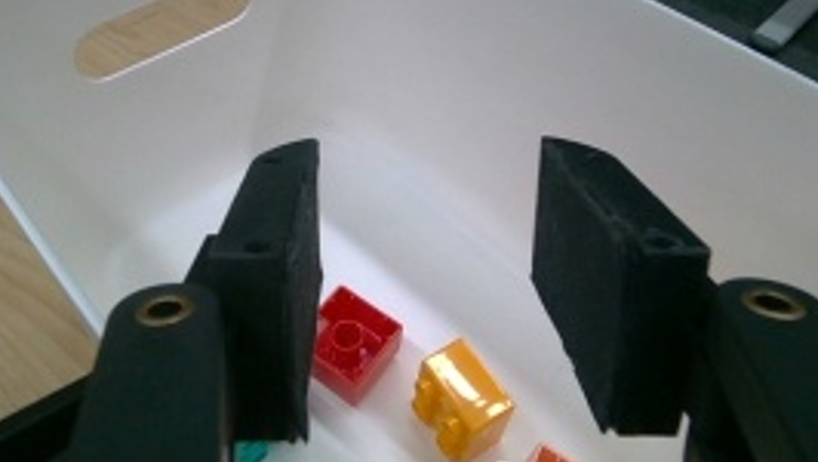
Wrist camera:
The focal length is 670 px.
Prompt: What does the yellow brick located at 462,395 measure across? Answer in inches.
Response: 1.5 in.

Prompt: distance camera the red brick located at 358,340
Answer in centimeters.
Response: 25.8 cm.

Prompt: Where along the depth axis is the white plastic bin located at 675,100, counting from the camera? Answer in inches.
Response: 8.5 in.

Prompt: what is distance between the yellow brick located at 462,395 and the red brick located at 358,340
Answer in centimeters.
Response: 4.5 cm.

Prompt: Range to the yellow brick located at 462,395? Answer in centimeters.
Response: 23.6 cm.

